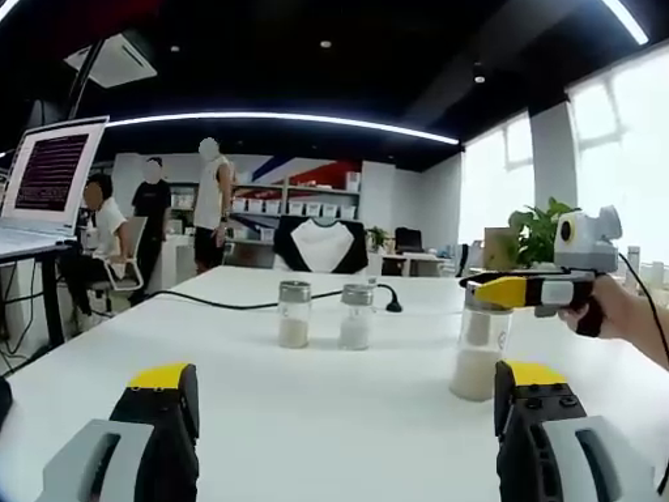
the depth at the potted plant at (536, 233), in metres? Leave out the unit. 0.755
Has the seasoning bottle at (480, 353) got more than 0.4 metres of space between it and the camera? No
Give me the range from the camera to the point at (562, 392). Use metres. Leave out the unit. 0.062
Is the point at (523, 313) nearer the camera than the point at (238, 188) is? Yes
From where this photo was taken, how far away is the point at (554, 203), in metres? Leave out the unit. 0.762
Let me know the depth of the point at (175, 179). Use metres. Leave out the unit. 4.665
